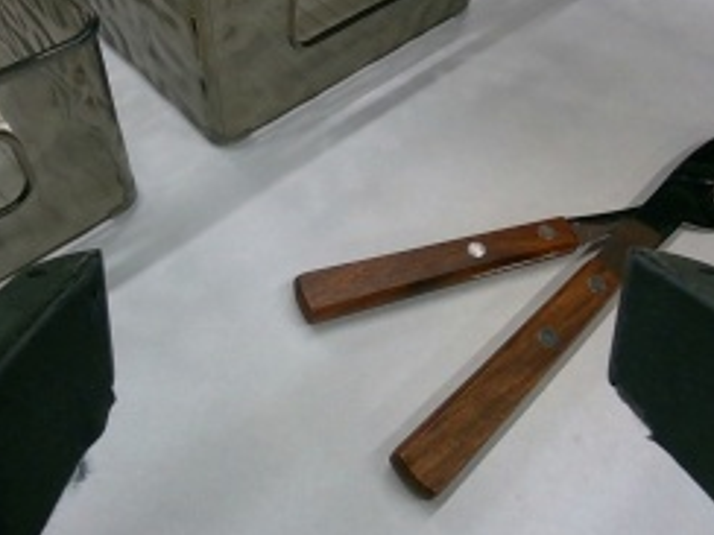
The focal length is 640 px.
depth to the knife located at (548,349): 7.8 inches
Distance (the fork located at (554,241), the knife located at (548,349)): 1.6 inches
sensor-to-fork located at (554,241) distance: 8.7 inches
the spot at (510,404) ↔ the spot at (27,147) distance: 6.1 inches
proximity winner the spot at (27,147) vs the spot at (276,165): The spot at (27,147)
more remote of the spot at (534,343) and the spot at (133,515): The spot at (534,343)
